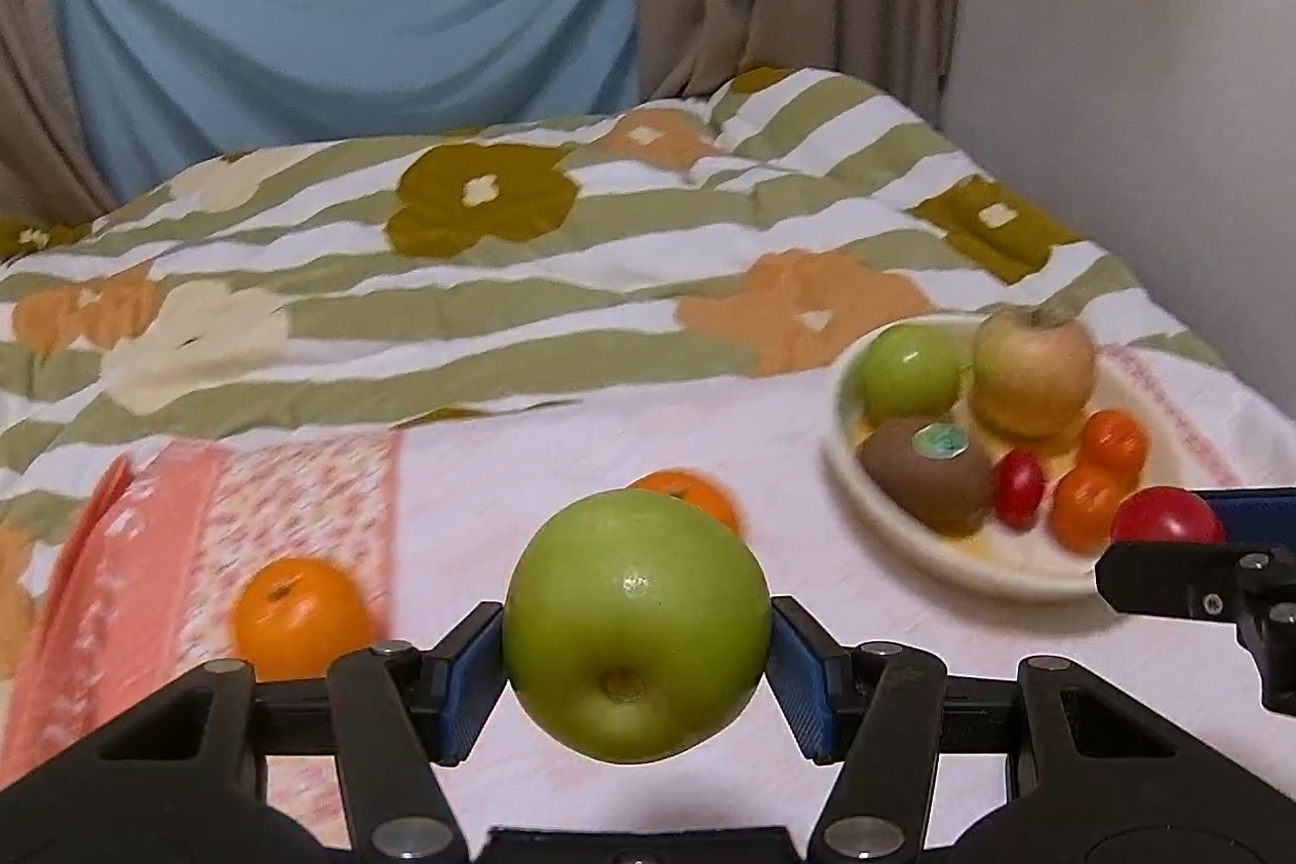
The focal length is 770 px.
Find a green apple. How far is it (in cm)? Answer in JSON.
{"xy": [636, 613], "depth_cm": 12.9}
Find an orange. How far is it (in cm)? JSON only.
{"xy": [300, 613], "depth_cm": 26.6}
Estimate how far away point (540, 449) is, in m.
0.39
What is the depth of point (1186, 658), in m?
0.28
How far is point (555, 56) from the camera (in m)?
1.39
